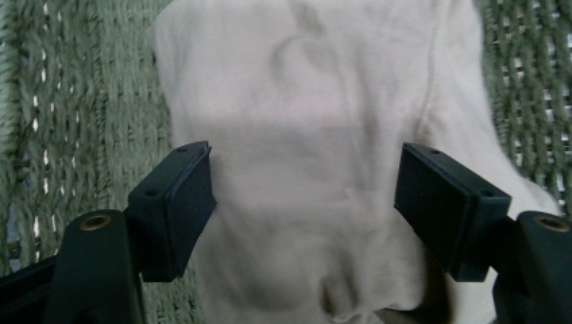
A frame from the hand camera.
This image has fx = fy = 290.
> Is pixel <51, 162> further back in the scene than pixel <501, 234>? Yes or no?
yes
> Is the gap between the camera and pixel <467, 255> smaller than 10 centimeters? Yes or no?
yes
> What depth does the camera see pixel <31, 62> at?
11.1 centimeters
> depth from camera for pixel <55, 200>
12.1 centimeters
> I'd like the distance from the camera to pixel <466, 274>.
7.6 centimeters
